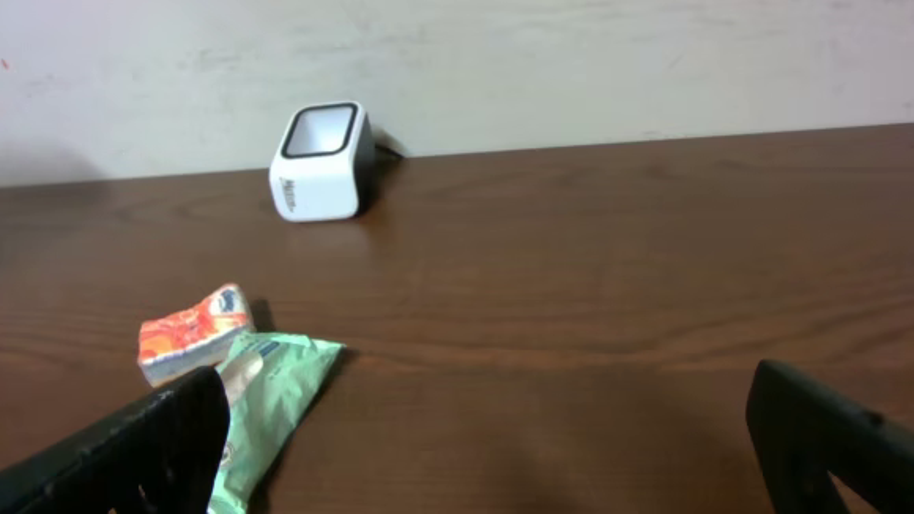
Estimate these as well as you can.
- how far is the hand from the pale green packet at x=273, y=369 at the finger tips
Measure in centimetres. Tell me briefly.
- 24.7 centimeters.
